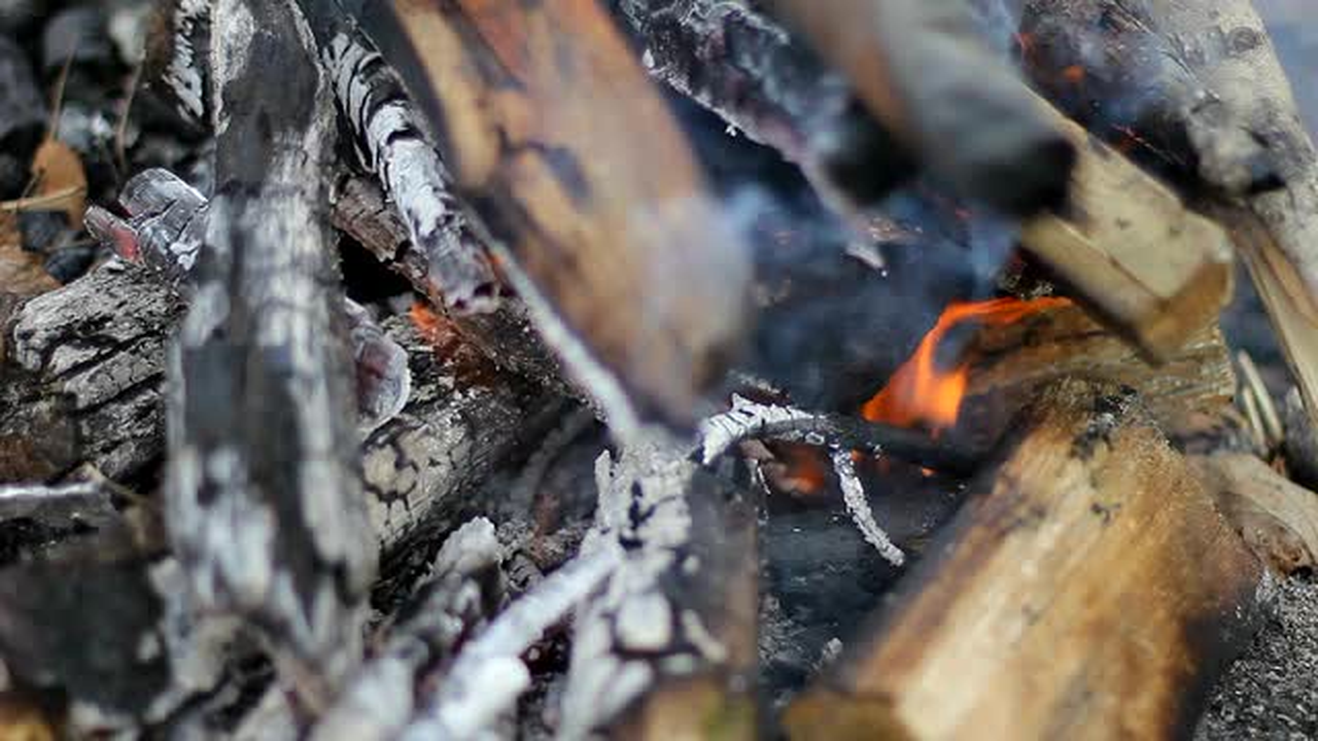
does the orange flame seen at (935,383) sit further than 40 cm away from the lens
yes

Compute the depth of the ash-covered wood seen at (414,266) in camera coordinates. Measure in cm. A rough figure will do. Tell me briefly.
Estimated at 79 cm.

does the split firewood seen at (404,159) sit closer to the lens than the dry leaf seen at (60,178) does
yes

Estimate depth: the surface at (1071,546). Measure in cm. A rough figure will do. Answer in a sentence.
The camera is 66 cm from the surface at (1071,546).

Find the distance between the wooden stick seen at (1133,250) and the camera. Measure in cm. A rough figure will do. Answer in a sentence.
The depth is 64 cm.

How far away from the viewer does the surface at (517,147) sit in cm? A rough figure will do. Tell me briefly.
66 cm.

